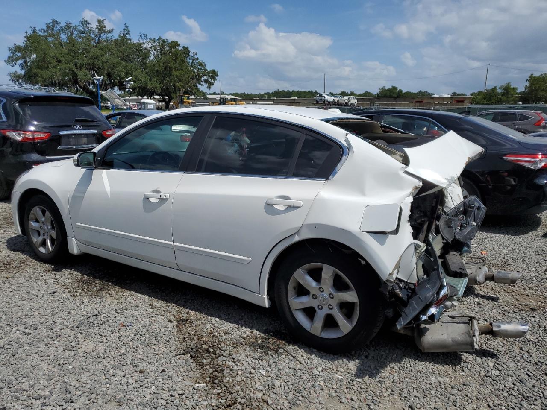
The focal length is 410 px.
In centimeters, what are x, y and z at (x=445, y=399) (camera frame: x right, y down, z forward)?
(101, 115, 241)

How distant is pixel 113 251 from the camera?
3770mm

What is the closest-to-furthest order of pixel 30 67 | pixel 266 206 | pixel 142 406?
1. pixel 142 406
2. pixel 266 206
3. pixel 30 67

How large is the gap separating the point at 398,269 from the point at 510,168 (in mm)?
3684

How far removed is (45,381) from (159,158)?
1.87 m

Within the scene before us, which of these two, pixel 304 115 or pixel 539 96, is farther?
pixel 539 96

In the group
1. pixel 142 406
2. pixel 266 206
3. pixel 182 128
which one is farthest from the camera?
pixel 182 128

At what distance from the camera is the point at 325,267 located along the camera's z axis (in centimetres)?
268

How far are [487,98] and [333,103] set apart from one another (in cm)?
1891

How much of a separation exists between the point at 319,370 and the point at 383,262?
85 centimetres

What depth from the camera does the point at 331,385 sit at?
255 cm

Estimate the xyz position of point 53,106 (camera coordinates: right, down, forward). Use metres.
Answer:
(-3.70, -1.66, 6.89)

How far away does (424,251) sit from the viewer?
287 cm

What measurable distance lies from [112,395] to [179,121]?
2158 millimetres

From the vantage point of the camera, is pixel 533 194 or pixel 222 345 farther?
pixel 533 194

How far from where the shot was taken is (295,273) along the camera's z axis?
2805 mm

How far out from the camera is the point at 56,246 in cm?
420

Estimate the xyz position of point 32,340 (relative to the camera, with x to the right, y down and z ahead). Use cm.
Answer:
(-177, 100, 301)

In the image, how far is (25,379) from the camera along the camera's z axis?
8.50 feet

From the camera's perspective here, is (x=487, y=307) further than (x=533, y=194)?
No

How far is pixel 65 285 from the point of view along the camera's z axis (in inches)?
154

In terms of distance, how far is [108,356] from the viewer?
9.23ft

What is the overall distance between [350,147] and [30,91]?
666cm
